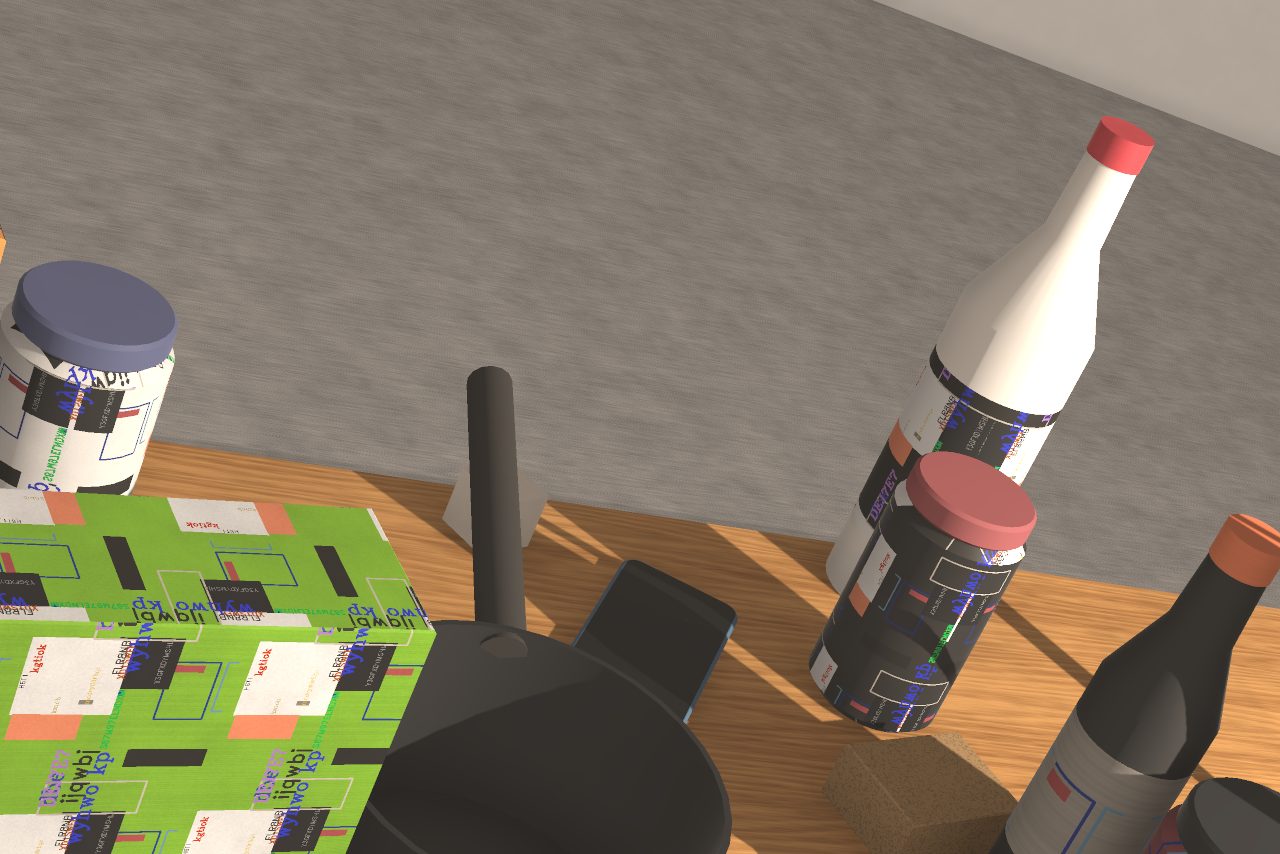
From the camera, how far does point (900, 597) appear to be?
1165 mm

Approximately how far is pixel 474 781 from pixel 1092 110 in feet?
11.678

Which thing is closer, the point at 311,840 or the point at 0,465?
the point at 311,840

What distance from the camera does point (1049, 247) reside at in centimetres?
121.0

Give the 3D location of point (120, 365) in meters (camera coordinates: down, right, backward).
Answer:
(-0.027, -0.231, -1.040)

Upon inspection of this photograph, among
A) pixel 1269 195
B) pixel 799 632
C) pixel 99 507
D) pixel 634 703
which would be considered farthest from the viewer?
pixel 1269 195

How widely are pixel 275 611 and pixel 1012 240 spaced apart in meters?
3.029

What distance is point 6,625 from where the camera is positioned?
675 mm

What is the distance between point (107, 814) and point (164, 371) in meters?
0.364

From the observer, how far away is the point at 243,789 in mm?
756

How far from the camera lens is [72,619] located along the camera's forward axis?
68.6 centimetres

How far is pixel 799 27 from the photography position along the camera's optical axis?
4.147m

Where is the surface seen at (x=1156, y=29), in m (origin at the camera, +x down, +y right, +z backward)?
(-0.760, 0.988, -4.468)

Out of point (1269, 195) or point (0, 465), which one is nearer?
point (0, 465)

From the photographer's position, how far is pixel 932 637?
117.0cm

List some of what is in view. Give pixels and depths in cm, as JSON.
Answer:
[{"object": "jar", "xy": [81, 378], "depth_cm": 103.6}]

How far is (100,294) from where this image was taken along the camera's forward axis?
1.065m

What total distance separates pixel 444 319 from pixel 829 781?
1661mm
